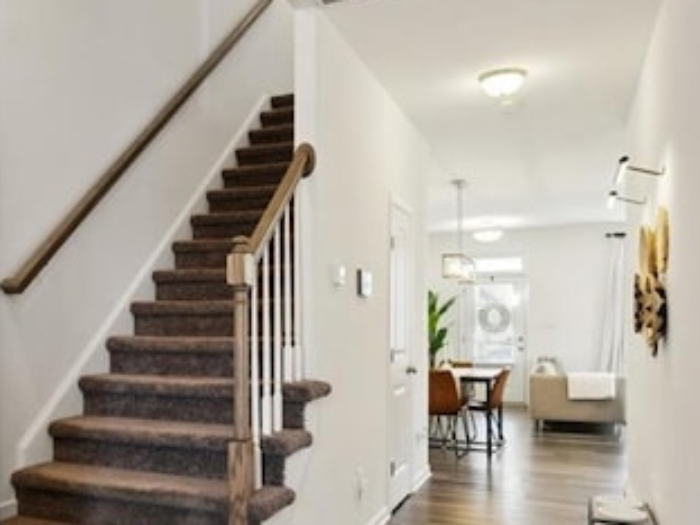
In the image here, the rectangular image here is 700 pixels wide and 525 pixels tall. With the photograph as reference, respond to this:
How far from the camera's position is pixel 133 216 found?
12.4 ft

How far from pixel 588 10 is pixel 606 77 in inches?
40.6

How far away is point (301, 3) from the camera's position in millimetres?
3443

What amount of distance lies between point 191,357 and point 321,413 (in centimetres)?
72

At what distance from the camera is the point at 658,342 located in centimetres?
351

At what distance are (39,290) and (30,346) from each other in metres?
0.28

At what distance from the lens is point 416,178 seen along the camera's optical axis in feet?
18.2

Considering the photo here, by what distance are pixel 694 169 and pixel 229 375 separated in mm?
2054

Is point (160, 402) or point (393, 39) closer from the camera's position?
point (160, 402)

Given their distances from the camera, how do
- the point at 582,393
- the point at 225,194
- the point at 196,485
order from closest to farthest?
the point at 196,485 → the point at 225,194 → the point at 582,393

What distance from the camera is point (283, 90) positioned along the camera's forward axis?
19.9 feet

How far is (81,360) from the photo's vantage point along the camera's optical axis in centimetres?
325

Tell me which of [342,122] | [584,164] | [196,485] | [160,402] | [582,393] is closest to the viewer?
[196,485]

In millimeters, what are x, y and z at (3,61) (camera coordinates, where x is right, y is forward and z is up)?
(-1557, 2886, 904)

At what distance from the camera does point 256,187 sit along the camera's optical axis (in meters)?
4.69

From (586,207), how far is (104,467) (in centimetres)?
819

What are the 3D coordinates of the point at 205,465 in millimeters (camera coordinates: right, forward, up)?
(-618, 2720, -868)

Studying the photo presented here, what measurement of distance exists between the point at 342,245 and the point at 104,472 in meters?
1.69

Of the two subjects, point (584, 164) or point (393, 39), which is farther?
point (584, 164)

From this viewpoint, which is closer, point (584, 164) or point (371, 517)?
point (371, 517)

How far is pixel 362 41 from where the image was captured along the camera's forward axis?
3.88 metres

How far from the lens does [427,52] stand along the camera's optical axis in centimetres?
408

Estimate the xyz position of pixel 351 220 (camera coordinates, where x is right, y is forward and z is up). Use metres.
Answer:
(-0.02, 3.81, 0.22)
